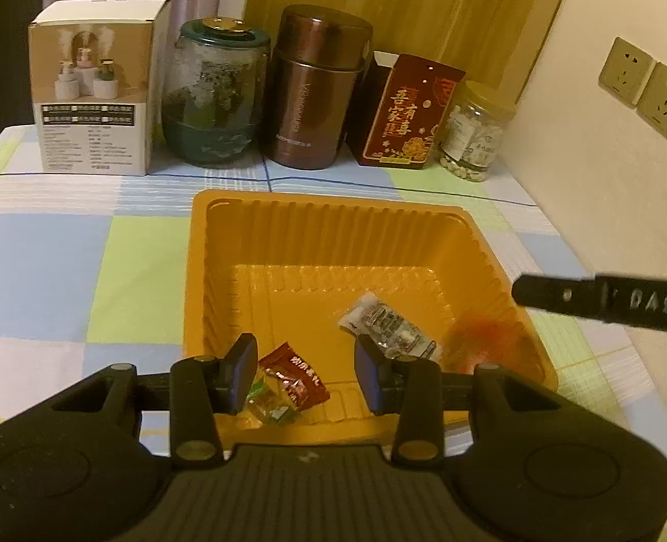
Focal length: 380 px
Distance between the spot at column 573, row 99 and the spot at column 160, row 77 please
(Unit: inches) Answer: 24.0 inches
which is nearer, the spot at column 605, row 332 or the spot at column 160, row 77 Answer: The spot at column 160, row 77
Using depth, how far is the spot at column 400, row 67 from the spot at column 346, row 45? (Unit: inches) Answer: 3.0 inches
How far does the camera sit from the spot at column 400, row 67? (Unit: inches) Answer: 15.8 inches
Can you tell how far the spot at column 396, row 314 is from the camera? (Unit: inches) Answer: 12.5 inches
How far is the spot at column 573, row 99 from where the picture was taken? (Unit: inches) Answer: 19.2 inches
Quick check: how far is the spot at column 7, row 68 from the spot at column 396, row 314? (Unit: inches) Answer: 27.4 inches
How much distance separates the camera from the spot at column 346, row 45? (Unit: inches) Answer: 14.5 inches
